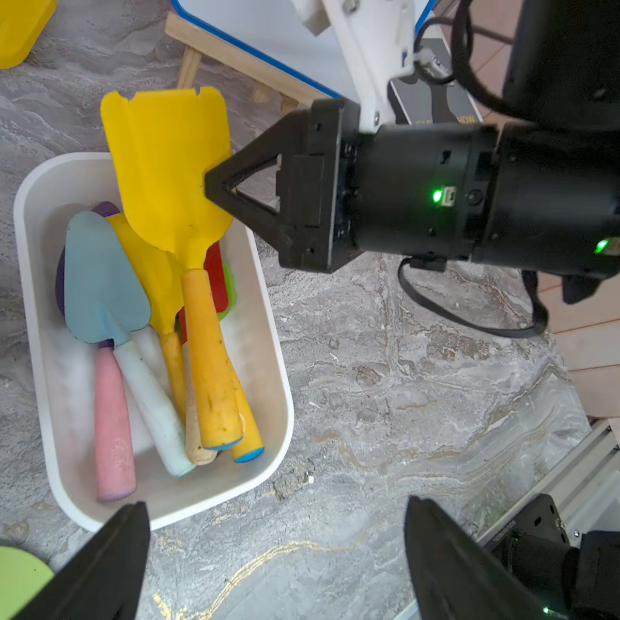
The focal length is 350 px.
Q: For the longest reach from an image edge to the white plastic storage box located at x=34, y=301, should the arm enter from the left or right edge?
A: right
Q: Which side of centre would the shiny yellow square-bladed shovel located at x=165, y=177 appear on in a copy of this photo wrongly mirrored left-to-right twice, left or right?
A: left
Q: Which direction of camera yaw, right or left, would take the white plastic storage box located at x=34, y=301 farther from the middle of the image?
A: right
